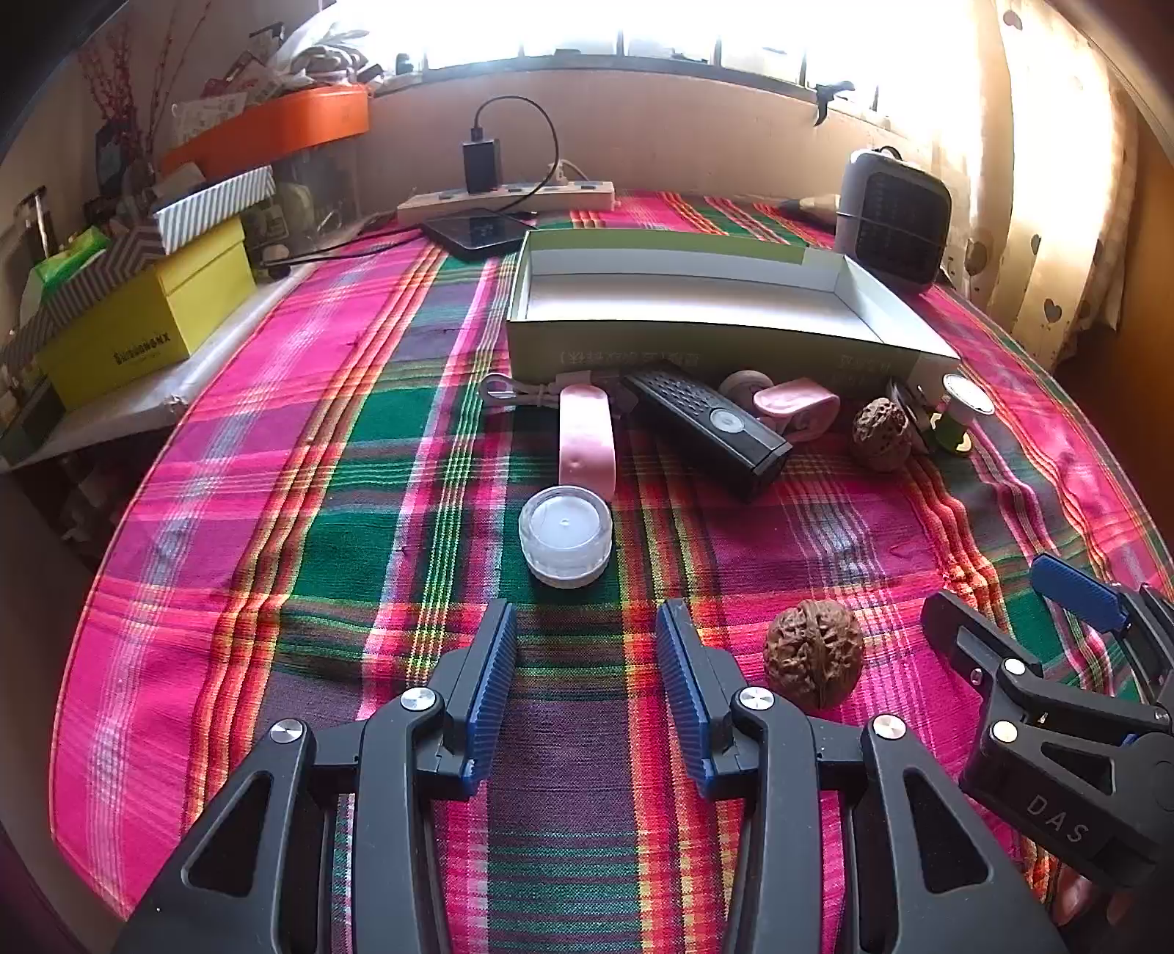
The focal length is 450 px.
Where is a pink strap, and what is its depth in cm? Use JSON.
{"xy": [588, 437], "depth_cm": 14.6}
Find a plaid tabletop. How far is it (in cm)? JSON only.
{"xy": [329, 513], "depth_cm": 15.2}
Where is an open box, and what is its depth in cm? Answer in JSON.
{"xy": [696, 346], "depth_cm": 17.9}
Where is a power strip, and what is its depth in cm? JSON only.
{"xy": [506, 195], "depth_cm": 41.6}
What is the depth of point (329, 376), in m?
0.21
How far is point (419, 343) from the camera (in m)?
0.23
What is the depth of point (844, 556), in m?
0.14
